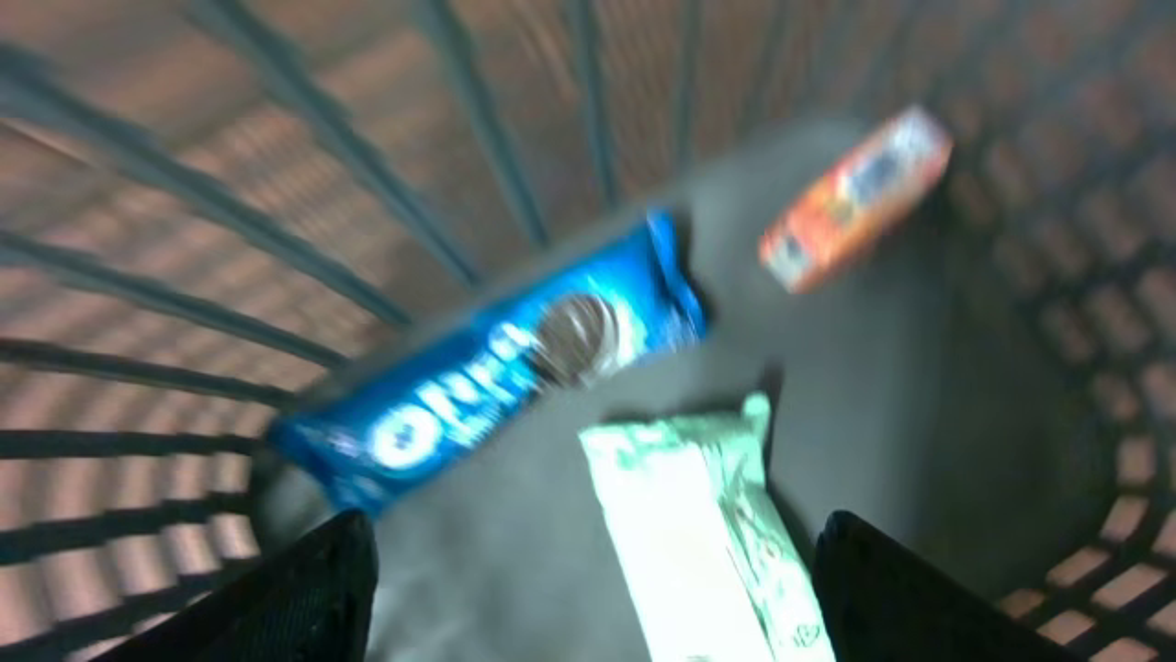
Which horizontal direction does the blue packet at (x=614, y=311) take toward the small orange packet at (x=864, y=195) in this image, right or left?
Right.
In the camera's frame, what displacement brings the pale green packet at (x=717, y=576) to where the small orange packet at (x=864, y=195) is? Give left/right, up/down and forward/back.
Right 0.06 m; up 0.16 m; forward 0.00 m.
On screen, relative to the blue packet at (x=614, y=311), is the pale green packet at (x=717, y=576) up or down?
Down.
Check this for me: is the small orange packet at (x=864, y=195) wider than 0.01 m? Return a boolean.
True
